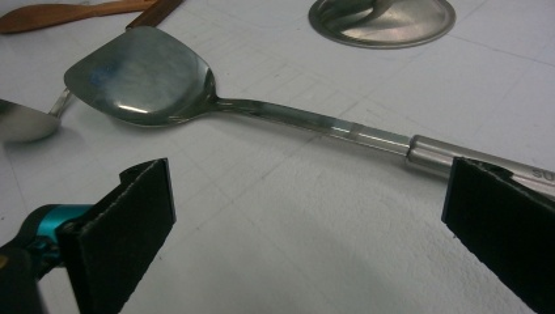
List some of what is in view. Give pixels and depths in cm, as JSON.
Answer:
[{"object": "steel turner", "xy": [156, 80], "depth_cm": 21.5}, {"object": "stand", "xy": [382, 20], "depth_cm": 27.2}]

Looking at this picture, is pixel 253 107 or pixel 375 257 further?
pixel 253 107

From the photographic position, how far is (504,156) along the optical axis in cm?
16.6

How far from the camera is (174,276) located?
13.9cm

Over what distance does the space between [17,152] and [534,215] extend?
290mm

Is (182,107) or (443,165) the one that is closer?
(443,165)

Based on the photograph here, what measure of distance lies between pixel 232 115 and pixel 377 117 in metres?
0.104

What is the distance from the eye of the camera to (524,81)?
0.676 ft

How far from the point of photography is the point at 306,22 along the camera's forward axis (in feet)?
0.977

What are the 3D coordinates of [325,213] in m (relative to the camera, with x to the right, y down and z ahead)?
(0.026, 0.031, 0.154)

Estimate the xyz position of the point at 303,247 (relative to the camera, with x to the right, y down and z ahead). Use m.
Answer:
(0.013, 0.046, 0.143)

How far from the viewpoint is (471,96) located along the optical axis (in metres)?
0.201

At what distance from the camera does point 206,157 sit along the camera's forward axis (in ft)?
0.616

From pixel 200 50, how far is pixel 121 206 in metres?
0.247

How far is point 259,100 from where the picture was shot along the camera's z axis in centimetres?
22.1

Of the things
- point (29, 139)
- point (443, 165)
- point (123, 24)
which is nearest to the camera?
point (443, 165)

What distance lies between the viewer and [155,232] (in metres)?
0.079

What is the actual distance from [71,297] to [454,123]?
0.241 meters
